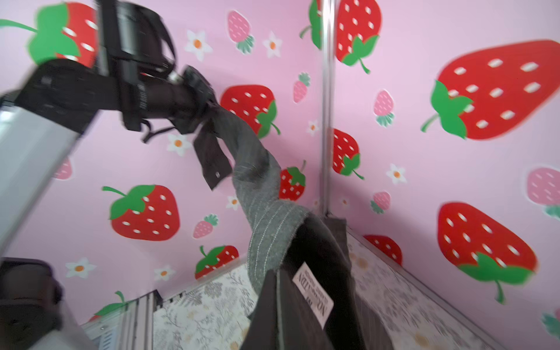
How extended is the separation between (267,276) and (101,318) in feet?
2.673

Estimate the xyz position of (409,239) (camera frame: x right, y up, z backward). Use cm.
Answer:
(41.4, -20.0, -60.9)

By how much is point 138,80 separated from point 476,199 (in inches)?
26.58

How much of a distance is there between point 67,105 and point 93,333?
0.681 m

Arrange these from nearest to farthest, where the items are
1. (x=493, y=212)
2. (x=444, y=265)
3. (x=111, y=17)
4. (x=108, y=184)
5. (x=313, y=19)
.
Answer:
(x=111, y=17)
(x=493, y=212)
(x=108, y=184)
(x=444, y=265)
(x=313, y=19)

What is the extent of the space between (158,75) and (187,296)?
62.1 cm

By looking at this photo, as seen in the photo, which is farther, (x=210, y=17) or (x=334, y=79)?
(x=334, y=79)

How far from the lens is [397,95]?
1.735 ft

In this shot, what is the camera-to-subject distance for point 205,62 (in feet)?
1.681

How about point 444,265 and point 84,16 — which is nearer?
point 84,16

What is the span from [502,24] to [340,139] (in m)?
0.452

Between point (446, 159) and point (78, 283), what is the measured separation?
100.2 centimetres

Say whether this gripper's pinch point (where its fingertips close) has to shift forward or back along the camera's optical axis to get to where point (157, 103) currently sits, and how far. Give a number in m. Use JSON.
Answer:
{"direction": "forward", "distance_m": 0.175}

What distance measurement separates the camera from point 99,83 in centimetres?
21.5

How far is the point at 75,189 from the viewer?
0.468 metres

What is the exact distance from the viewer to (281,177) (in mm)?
774

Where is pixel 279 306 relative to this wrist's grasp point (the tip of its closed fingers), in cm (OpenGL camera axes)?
(0.2, 0.5, 2.5)

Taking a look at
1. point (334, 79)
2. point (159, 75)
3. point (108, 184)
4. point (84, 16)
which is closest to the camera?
point (159, 75)

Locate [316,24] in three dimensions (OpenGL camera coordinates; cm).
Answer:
(12.6, 43.8, -62.6)

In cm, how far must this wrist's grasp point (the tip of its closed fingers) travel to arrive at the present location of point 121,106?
26.4

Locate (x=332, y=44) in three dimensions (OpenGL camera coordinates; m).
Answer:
(0.184, 0.390, -0.649)

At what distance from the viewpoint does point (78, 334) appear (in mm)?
275

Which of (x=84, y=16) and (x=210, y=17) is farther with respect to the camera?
(x=210, y=17)

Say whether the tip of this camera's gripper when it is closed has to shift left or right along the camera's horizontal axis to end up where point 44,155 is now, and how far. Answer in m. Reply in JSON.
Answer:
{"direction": "left", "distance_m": 0.236}

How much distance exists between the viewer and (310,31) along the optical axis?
626 millimetres

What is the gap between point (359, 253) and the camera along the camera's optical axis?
2.291 ft

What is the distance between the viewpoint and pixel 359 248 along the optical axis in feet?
2.355
